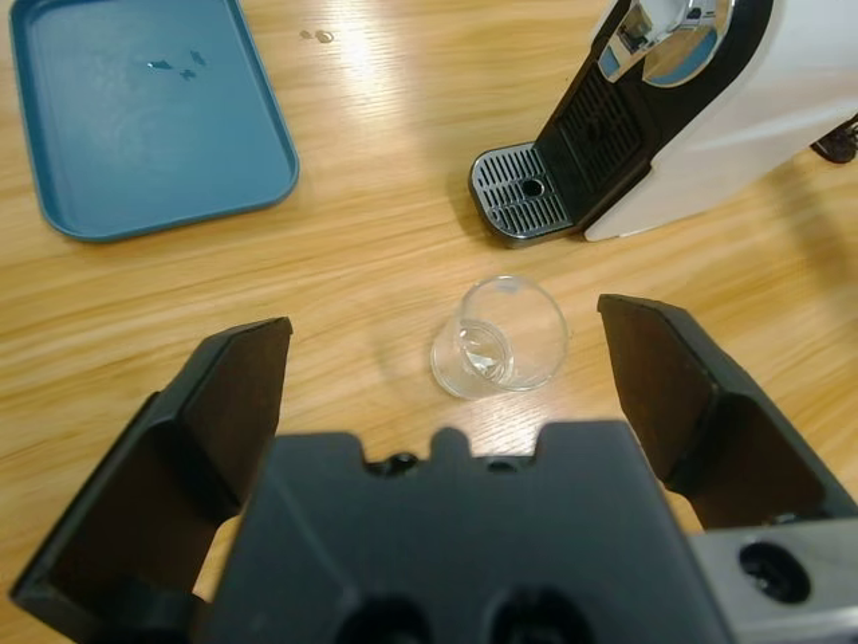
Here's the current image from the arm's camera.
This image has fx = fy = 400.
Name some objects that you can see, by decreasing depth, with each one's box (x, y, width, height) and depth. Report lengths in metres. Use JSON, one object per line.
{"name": "clear glass cup", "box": [430, 276, 138, 124], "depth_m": 0.321}
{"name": "blue tray", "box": [11, 0, 288, 241], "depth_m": 0.293}
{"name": "white coffee machine", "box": [471, 0, 387, 247], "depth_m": 0.229}

